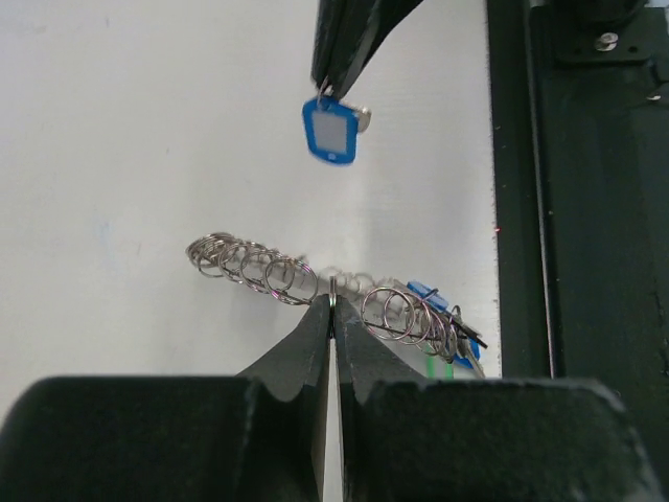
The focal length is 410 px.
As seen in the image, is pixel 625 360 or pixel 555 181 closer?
pixel 625 360

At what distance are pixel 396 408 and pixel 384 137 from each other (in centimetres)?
30.6

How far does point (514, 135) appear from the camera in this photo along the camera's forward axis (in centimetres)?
31.1

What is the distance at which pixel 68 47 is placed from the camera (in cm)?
37.9

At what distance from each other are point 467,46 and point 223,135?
0.213 meters

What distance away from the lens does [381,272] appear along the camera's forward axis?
29.0 centimetres

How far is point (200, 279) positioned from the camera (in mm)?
304

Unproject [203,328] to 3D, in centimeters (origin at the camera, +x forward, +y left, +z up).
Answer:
(29.3, 9.6, -5.1)

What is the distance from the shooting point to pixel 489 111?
31.6cm

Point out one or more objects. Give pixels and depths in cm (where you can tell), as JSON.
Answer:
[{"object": "blue-tagged key", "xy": [330, 131], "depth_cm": 16.5}, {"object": "dark band", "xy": [585, 209]}]

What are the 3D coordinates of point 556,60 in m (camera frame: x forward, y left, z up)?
(0.315, -0.171, 0.153)

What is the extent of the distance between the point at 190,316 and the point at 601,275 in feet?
0.937

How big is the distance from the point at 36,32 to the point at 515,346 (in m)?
0.503

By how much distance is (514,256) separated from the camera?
286mm

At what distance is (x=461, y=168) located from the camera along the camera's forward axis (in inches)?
12.01

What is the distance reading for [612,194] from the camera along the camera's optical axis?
284mm

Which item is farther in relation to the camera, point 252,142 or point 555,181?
point 252,142

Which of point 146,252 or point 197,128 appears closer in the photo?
point 146,252
